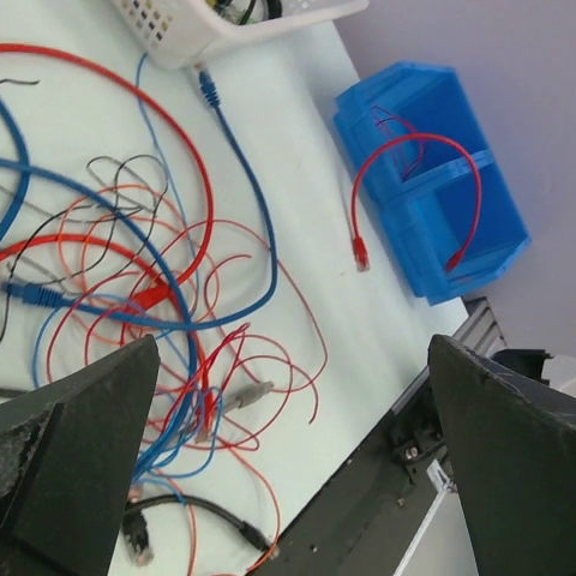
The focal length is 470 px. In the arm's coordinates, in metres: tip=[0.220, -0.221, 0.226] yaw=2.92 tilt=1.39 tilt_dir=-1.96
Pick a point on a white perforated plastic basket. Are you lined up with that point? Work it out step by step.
White perforated plastic basket: pixel (181, 33)
Going straight down, the gripper lands at: (58, 429)
Gap right in the picture ≈ 0.012 m
Gap up in the picture ≈ 0.316 m
Picture right, in the arm's axes = (cos(yaw), sin(yaw)) = (cos(2.92), sin(2.92)) = (-0.976, 0.220)
Picture up, in the arm's axes = (-sin(yaw), cos(yaw)) = (-0.220, -0.976)
Move = gap right × picture right + gap up × picture up = 0.012 × (-0.976, 0.220) + 0.316 × (-0.220, -0.976) = (-0.081, -0.306) m
New position = tip + move = (0.220, -0.221) + (-0.081, -0.306) = (0.139, -0.527) m
Distance to move = √((-0.081)² + (-0.306)²) = 0.317 m
Lined up (within 0.02 m)? 0.317 ≥ 0.02, so no
